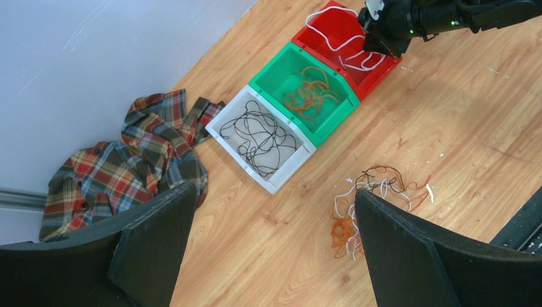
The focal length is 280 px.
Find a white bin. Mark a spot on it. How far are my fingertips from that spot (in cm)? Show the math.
Where the fingertips would meet: pixel (274, 190), depth: about 14.9 cm
White bin: pixel (294, 158), depth: about 51.4 cm
Ahead = object depth - fingertip depth = 51.4 - 14.9 = 36.5 cm
Right of the fingertips: about 3.5 cm
Down from the fingertips: about -1.5 cm
Distance = sqrt(ahead^2 + right^2 + down^2) = sqrt(36.5^2 + 3.5^2 + (-1.5)^2) = 36.7 cm
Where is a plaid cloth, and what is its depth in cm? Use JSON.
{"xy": [116, 174], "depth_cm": 58.8}
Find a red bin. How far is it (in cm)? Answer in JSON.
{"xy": [335, 22], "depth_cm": 57.8}
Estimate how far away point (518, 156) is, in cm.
45.5
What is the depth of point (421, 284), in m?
0.080
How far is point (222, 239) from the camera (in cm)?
54.9
